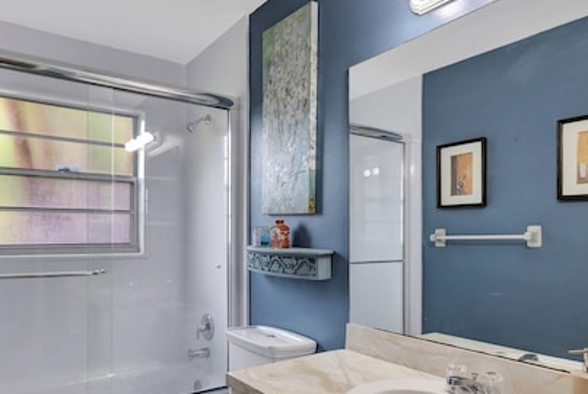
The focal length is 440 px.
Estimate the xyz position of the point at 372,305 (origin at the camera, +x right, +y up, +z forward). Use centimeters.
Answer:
(28, -40, 160)

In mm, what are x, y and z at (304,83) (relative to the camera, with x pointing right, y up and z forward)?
(39, 491, 1966)

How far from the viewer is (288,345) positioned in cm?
184

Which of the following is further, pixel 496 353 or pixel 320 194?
pixel 320 194

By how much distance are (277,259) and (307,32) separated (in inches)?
39.6

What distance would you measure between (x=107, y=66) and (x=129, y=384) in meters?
1.97

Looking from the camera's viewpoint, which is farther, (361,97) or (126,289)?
(126,289)

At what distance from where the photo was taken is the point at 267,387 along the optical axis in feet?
3.78

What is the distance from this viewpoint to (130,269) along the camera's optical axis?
2.62m

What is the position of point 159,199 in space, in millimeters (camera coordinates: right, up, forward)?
(-850, -18, 2720)

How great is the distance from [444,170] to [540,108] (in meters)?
0.30

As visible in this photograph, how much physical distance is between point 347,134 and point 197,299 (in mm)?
1501

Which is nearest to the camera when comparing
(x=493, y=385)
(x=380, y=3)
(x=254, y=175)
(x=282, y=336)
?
(x=493, y=385)

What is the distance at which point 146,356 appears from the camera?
2.59 m

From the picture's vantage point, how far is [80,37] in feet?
8.70

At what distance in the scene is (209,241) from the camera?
2608mm

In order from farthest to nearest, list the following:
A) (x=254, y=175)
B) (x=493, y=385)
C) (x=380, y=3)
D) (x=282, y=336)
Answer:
1. (x=254, y=175)
2. (x=282, y=336)
3. (x=380, y=3)
4. (x=493, y=385)

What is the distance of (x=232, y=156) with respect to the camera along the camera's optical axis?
2507 mm

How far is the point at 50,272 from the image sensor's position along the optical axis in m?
2.42

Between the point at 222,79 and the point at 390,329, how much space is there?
1801mm

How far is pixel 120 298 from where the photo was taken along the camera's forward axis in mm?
2568

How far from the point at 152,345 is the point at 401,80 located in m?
2.10

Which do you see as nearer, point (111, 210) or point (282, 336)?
point (282, 336)
